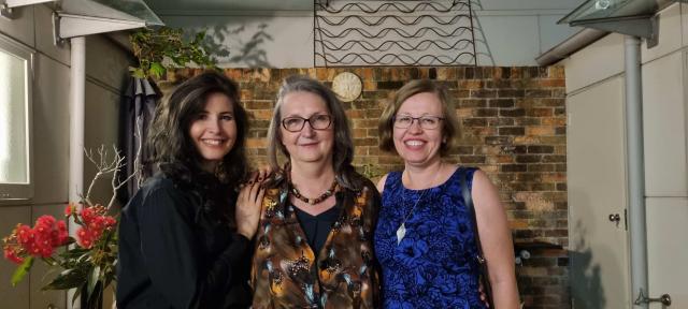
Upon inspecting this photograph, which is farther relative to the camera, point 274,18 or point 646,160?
point 274,18

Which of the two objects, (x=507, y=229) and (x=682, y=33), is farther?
(x=682, y=33)

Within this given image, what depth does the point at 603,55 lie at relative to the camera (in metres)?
4.14

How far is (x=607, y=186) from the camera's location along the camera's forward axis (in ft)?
13.6

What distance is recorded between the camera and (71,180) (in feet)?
12.5

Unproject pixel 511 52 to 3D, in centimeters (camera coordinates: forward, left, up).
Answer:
(505, -143, 88)

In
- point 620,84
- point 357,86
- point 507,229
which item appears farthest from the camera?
point 357,86

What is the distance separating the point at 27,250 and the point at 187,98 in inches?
45.9

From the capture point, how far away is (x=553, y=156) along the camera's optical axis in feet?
15.9

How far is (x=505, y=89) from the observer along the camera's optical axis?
190 inches

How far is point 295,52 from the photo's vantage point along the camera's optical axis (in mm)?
5012

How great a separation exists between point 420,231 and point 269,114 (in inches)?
122

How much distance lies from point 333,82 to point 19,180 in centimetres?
241

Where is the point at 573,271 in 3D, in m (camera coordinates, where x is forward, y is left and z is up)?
(4.75, -1.84, -0.94)

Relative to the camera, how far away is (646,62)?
358 centimetres

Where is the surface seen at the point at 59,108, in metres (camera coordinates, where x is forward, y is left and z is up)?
(3.70, 1.78, 0.29)

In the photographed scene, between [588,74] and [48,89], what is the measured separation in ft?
12.1

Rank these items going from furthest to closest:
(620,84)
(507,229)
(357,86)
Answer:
1. (357,86)
2. (620,84)
3. (507,229)

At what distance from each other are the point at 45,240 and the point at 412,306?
4.87ft

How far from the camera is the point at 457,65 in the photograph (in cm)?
489

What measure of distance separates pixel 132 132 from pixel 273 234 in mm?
3143

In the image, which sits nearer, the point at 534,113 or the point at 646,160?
the point at 646,160

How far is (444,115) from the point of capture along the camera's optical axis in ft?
6.20
